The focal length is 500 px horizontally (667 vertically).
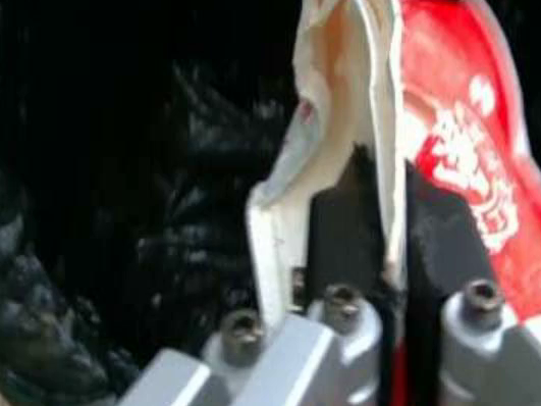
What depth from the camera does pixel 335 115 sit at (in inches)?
5.83

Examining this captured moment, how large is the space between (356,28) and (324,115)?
0.98 inches

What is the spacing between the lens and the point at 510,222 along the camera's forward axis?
0.481ft

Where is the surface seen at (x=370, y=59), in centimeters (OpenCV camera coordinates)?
(2.5, -2.7, 12.2)

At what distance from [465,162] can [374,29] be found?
50 mm

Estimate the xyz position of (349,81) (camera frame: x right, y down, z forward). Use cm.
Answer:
(2.3, -2.6, 13.8)

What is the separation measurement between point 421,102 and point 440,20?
0.04m

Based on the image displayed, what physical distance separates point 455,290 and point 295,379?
0.122ft

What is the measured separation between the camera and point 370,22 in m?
0.12

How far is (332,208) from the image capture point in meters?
0.12

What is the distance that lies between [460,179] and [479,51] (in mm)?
49

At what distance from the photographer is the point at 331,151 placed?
0.15 metres

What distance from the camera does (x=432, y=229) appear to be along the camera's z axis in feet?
0.35

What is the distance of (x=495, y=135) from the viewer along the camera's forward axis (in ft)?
0.52

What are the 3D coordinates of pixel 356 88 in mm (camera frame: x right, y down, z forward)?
(24, -24, 135)

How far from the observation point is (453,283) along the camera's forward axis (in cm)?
9.3

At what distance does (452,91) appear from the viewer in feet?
0.53
